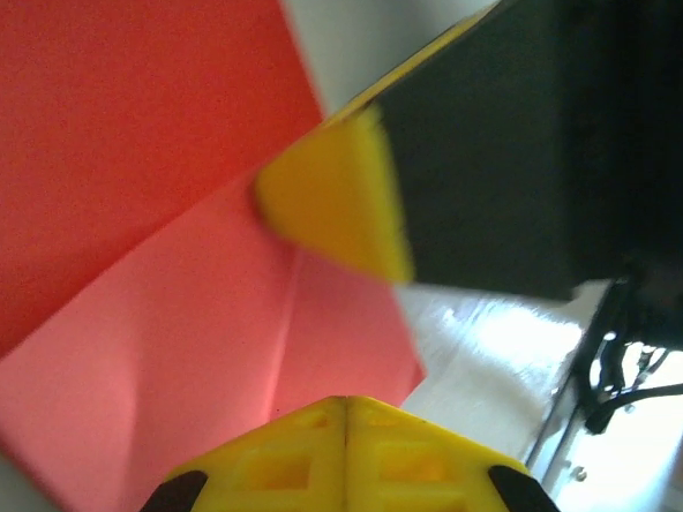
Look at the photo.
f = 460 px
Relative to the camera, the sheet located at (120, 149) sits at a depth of 3.4 inches.
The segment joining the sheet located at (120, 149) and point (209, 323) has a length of 1.7 inches.
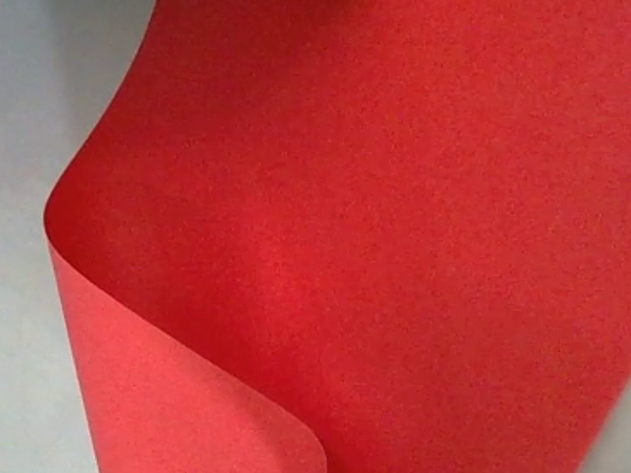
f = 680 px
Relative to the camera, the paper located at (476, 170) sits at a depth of 3.7 inches.
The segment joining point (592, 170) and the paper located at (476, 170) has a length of 0.6 inches.
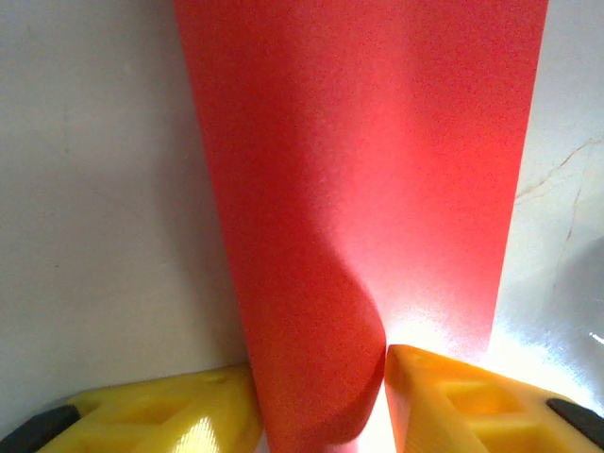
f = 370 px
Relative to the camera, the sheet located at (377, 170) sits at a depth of 2.7 inches.
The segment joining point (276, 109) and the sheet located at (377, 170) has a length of 0.9 inches.
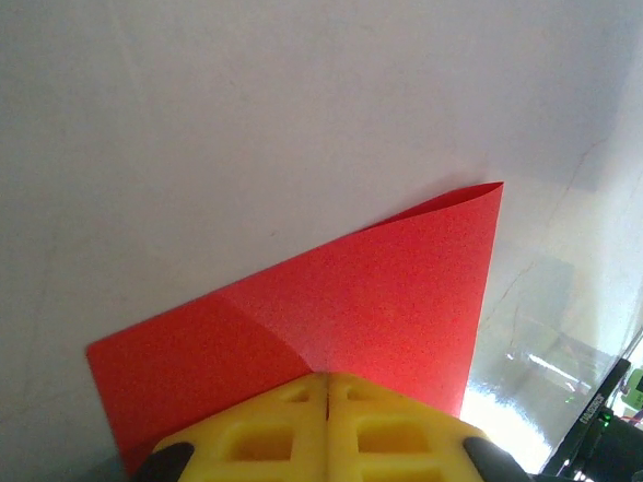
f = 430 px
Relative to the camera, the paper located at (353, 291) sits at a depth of 3.5 inches.
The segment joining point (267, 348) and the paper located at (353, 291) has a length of 0.8 inches.
